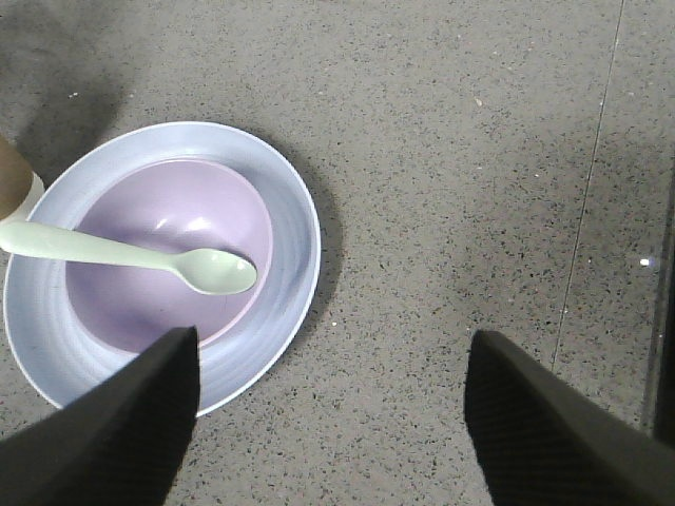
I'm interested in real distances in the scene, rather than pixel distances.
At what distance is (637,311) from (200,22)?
44.5cm

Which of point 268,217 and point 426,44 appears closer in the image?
point 268,217

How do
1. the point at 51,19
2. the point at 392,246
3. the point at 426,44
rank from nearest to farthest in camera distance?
the point at 392,246, the point at 426,44, the point at 51,19

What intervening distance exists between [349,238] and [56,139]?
28.2 cm

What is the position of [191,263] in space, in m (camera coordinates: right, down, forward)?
(-0.100, 0.018, 0.355)

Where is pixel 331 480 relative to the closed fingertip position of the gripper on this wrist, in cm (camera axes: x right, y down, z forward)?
(-0.4, 12.0, 20.0)

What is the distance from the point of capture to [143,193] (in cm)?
37.7

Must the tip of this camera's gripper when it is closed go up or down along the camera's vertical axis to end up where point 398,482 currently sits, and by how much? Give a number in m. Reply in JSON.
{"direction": "down", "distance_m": 0.119}

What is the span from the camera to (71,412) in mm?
80

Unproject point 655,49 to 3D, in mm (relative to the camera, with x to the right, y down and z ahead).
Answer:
(261, -155, 432)

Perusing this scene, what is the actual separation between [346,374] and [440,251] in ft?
0.361

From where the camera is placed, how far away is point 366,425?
1.087 ft

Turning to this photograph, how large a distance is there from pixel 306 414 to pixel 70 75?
0.388 meters

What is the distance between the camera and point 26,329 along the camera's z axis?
35.7 cm

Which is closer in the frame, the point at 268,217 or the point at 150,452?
the point at 150,452

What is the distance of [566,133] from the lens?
0.405m

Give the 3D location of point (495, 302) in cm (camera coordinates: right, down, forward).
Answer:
(10.7, 4.5, 35.5)

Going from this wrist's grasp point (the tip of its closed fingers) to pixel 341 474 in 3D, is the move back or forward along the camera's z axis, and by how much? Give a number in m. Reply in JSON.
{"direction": "forward", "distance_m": 0.201}

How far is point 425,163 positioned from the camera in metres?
0.407

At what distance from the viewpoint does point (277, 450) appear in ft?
1.085

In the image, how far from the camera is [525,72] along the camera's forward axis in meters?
0.434

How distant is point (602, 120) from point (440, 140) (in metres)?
0.125

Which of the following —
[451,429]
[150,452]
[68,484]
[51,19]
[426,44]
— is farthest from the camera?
[51,19]

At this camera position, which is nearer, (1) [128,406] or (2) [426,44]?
(1) [128,406]

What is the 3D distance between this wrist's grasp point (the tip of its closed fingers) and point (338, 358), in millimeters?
236

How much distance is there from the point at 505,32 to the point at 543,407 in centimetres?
43.8

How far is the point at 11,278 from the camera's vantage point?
1.208 feet
